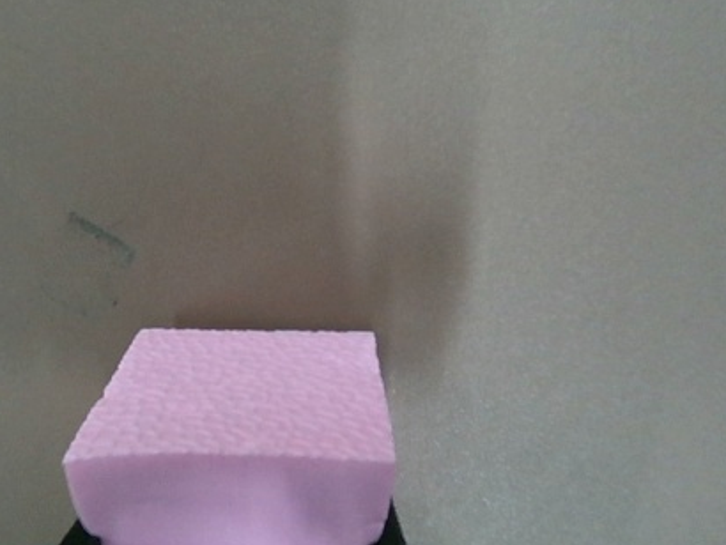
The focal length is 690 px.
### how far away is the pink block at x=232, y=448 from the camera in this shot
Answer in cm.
11.6 centimeters.

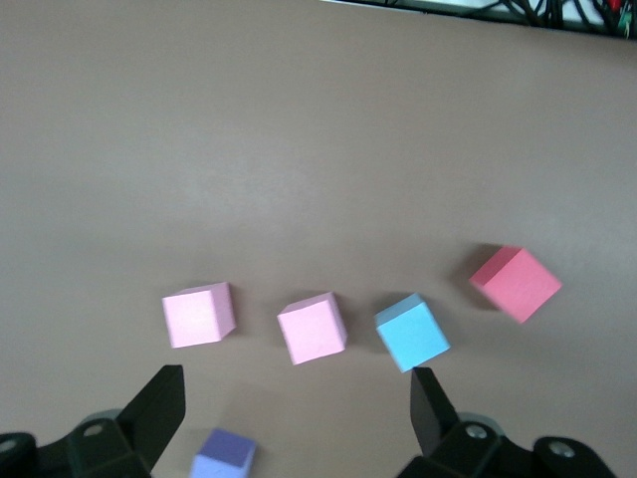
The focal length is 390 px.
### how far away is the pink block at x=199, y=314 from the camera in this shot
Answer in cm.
46.0 centimeters.

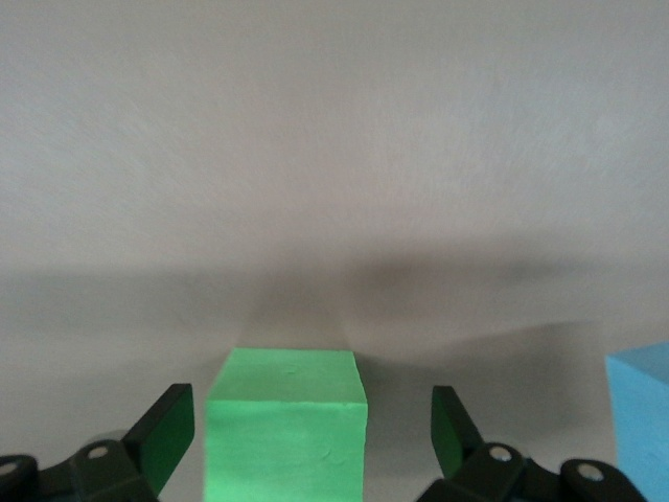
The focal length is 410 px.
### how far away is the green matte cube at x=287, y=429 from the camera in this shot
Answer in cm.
14.1 centimeters.

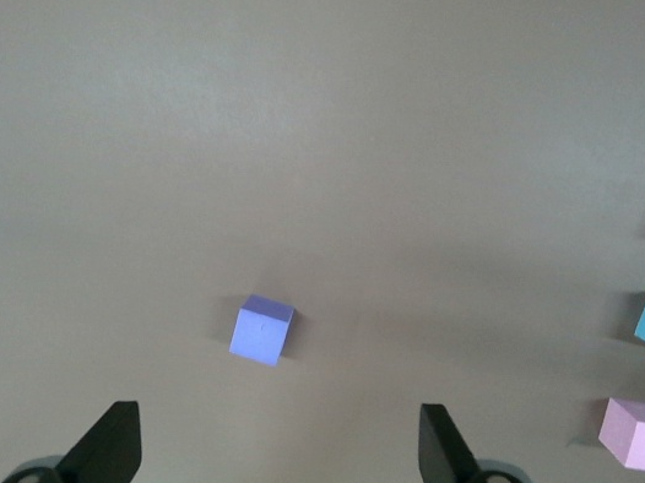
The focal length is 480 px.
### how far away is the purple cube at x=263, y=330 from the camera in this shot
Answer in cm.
56.8 centimeters.

